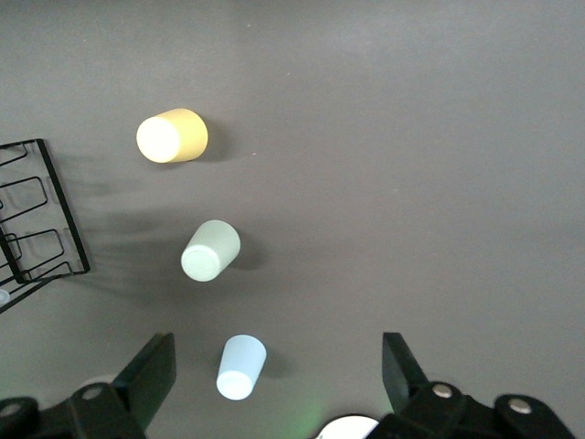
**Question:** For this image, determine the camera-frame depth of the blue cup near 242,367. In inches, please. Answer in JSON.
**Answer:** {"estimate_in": 21.8}

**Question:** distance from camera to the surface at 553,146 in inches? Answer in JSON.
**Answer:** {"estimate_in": 19.6}

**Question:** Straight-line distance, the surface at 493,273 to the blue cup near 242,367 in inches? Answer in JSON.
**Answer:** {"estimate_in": 16.7}

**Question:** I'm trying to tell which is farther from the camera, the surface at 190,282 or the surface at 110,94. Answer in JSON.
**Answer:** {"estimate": "surface at 190,282"}

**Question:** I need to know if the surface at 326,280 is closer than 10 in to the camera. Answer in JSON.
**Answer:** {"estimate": false}

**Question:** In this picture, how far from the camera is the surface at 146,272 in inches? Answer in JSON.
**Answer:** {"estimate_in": 23.6}

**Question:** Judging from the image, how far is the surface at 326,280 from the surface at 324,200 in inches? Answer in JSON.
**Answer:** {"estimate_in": 5.3}

